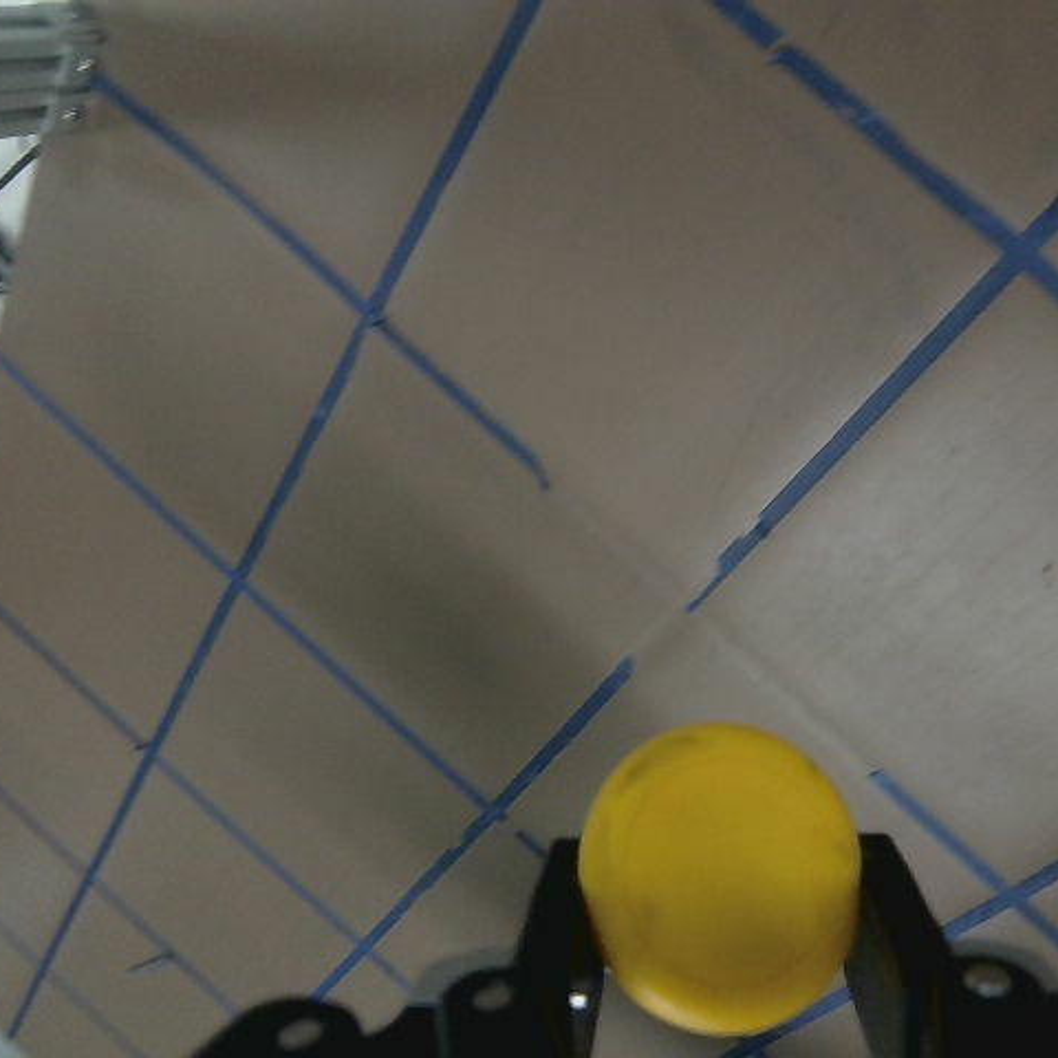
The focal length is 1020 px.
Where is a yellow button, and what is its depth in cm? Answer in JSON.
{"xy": [717, 854], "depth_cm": 13.9}
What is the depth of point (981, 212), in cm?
42.3
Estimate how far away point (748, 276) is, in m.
0.472
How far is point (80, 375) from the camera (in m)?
0.669
